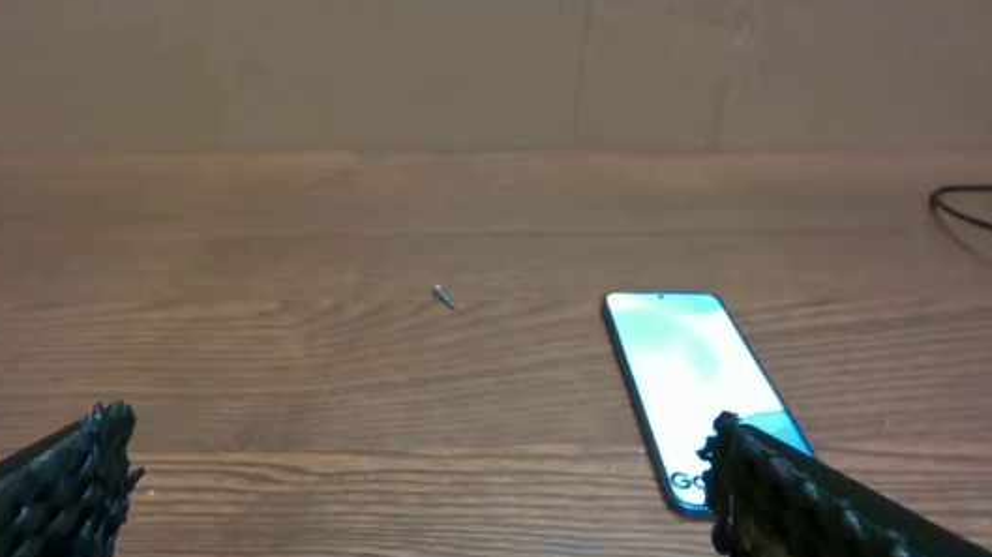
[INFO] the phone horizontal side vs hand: Right.
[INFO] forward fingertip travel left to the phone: 196 millimetres.
